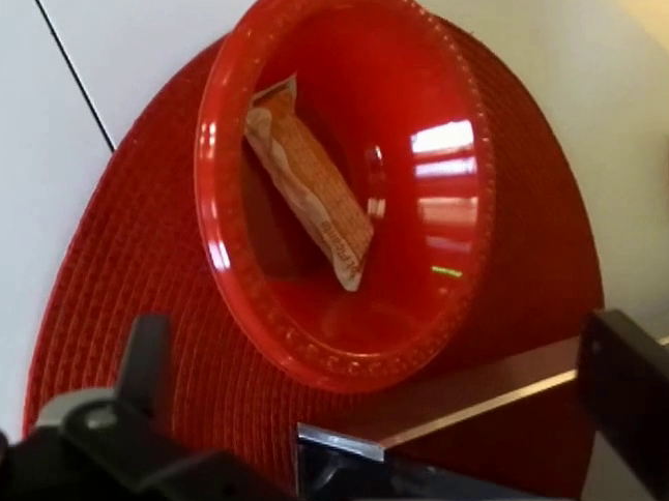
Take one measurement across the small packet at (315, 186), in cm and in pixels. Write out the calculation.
Real size ≈ 2.4 cm
Edge pixels: (286, 202), (341, 174)
Size in pixels = √((341 - 286)² + (202 - 174)²) = 62 px
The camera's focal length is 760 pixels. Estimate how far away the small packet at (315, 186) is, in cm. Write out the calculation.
Distance = focal length × real size / size in pixels = 760 × 2.4 / 62 = 29.4 cm
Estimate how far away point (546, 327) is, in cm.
42.0
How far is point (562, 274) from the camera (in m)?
0.429
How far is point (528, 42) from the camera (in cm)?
40.8
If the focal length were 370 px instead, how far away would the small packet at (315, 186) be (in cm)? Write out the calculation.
Distance = focal length × real size / size in pixels = 370 × 2.4 / 62 = 14.3 cm
